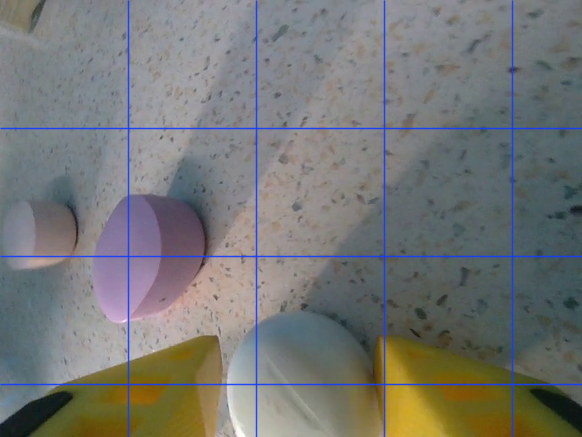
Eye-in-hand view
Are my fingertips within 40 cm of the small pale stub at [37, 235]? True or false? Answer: True.
